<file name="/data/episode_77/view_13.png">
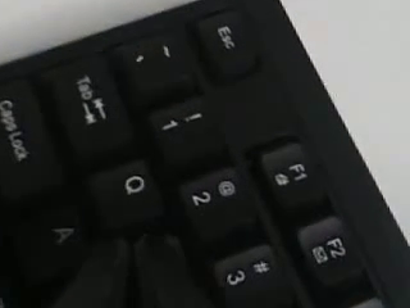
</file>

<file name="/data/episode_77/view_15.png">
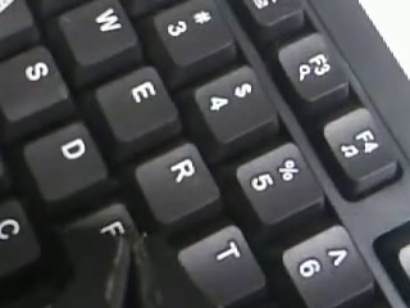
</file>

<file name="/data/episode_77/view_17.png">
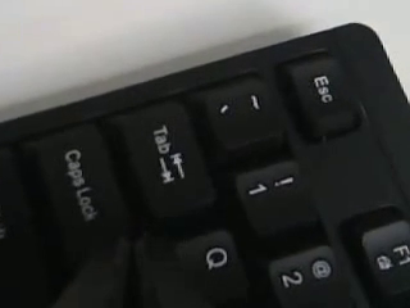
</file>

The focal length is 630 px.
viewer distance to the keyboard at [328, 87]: 14.5 cm
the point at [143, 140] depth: 13.3 cm
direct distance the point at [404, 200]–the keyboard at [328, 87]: 2.9 cm
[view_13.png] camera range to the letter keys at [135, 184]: 14.4 cm
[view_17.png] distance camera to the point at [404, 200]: 14.3 cm
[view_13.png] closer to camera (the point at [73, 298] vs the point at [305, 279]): The point at [73, 298]
